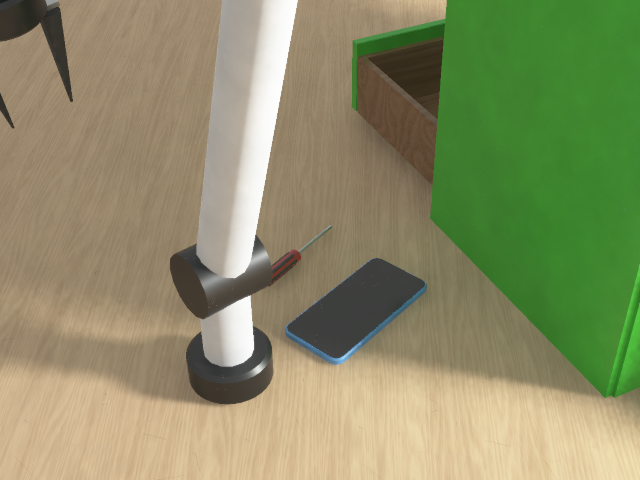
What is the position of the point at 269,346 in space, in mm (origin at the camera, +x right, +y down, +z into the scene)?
(-46, 97, 851)

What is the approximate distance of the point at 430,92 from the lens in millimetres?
1237

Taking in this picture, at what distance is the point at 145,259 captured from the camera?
1.003m

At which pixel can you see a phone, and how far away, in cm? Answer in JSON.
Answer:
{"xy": [355, 310], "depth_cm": 92.4}

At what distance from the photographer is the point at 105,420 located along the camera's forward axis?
2.715 feet

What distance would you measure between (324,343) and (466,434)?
16.1 cm

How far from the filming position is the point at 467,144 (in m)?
0.935

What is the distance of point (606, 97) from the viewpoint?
725 millimetres

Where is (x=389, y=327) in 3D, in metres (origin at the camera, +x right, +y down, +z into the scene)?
(0.068, 0.085, 0.916)

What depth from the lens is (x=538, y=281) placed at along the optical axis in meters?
0.887

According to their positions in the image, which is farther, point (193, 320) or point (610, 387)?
point (193, 320)

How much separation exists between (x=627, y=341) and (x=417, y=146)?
1.237ft

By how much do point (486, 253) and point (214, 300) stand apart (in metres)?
0.329

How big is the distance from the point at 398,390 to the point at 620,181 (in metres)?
0.271

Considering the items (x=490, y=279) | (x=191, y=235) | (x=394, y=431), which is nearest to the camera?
(x=394, y=431)

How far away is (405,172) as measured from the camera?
3.699ft

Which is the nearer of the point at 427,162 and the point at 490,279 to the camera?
the point at 490,279

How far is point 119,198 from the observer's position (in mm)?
1092
